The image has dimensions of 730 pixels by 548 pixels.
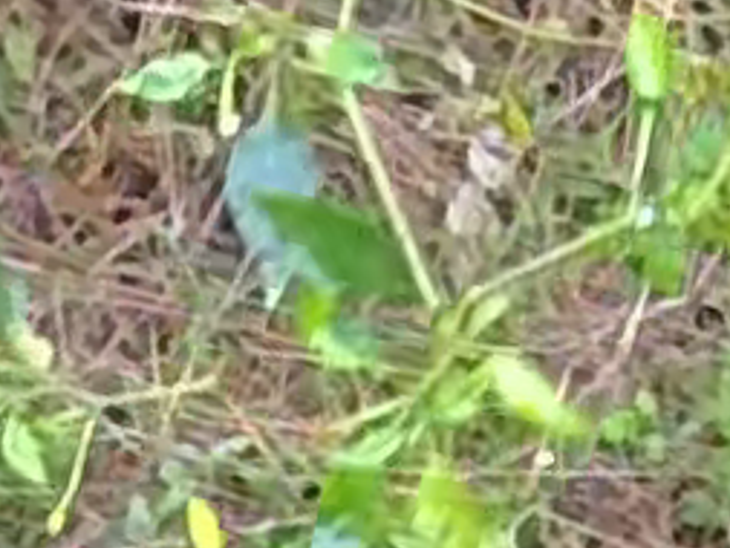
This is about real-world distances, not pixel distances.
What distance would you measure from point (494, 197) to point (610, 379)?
0.491ft

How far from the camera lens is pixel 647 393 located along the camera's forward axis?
3.894 ft

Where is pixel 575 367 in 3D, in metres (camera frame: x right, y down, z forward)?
(0.134, 0.059, 1.164)

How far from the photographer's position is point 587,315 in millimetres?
1162

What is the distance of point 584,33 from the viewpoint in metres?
1.206

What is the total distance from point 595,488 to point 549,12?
31.5cm

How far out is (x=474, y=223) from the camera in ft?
4.026

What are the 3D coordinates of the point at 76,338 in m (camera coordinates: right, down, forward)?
(-0.187, 0.042, 1.201)

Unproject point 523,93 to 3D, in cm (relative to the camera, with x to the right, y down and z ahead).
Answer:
(10.6, -12.0, 122.0)

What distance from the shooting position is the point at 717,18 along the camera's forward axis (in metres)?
1.136

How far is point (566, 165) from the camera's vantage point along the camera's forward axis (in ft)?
3.961

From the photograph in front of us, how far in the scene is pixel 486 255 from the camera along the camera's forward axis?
1229 mm

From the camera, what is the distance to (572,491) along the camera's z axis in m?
1.198

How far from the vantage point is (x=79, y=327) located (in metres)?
1.201
